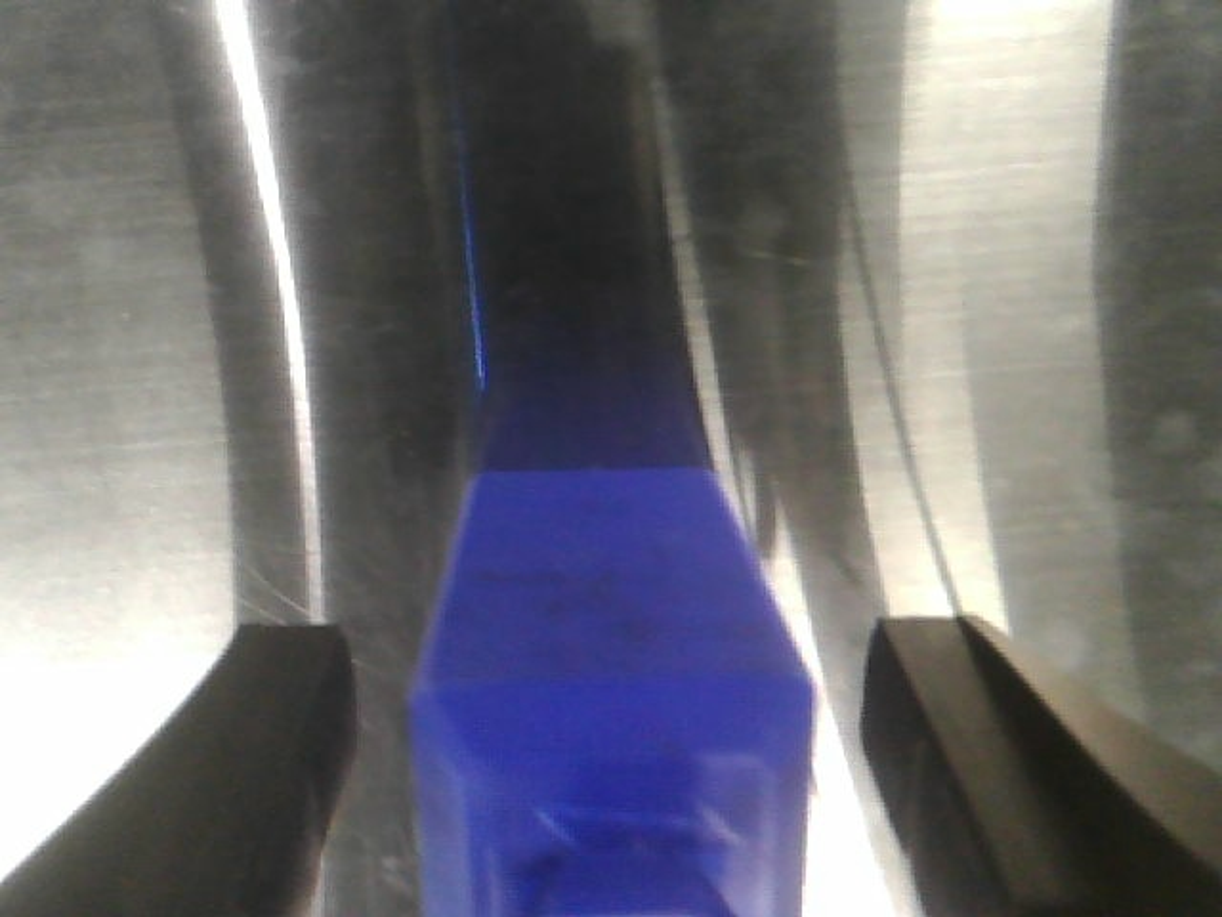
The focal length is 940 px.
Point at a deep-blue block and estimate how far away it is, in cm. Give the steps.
Location: (613, 698)
Endpoints: (413, 692), (810, 692)
Apparent size = 810 − 413 = 397 px
Actual size ≈ 4.4 cm
Depth = focal length × actual size / apparent size = 940 × 4.4 / 397 = 10.4 cm
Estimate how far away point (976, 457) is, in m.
0.175
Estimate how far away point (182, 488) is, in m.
0.170
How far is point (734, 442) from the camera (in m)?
0.172
